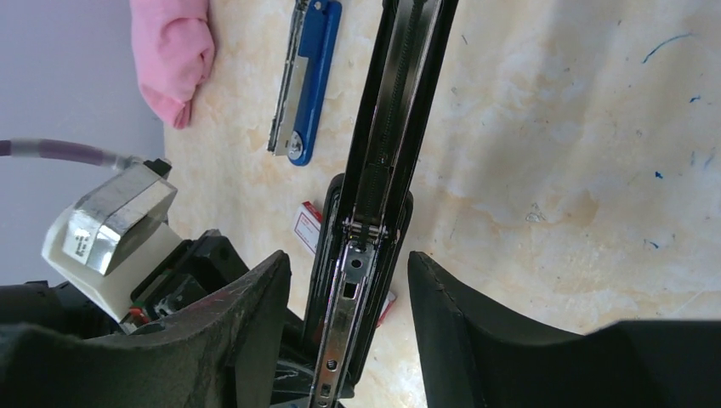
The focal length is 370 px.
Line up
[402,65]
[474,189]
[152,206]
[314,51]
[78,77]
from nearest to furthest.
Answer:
[402,65] < [152,206] < [474,189] < [314,51] < [78,77]

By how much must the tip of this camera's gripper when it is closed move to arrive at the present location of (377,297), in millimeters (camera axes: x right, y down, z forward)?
(11, 20, 15)

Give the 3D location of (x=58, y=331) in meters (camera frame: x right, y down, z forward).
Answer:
(-0.170, 0.070, 0.204)

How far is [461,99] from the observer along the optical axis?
0.790 feet

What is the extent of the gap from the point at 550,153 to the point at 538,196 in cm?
2.6

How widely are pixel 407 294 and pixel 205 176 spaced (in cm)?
39.3

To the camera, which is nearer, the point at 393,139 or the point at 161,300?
the point at 393,139

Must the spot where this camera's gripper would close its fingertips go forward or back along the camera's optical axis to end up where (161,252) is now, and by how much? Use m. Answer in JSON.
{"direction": "forward", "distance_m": 0.055}

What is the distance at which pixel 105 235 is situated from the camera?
158 mm

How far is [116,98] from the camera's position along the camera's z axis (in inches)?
24.54

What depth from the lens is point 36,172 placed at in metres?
0.585

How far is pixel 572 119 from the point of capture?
0.197 m

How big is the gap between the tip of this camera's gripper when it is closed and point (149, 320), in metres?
0.113

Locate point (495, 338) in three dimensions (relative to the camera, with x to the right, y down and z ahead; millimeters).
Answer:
(22, 22, 61)

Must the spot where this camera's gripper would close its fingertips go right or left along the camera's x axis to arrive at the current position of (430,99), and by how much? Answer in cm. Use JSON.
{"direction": "right", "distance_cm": 2.7}

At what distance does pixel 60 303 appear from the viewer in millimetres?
211

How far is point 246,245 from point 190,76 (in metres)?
0.229

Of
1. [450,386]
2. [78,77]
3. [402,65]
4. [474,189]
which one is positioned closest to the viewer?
[450,386]

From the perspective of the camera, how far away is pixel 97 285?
17.2cm

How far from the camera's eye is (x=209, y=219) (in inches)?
22.45

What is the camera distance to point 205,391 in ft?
0.205

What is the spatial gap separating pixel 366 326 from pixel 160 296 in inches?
4.11

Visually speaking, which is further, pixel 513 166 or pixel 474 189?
pixel 474 189

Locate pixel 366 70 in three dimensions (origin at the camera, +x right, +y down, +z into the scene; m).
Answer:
(0.004, -0.109, 0.296)

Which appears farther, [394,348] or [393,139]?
[394,348]

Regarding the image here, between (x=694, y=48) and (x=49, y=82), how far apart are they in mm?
750

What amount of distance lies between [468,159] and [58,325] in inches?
10.39
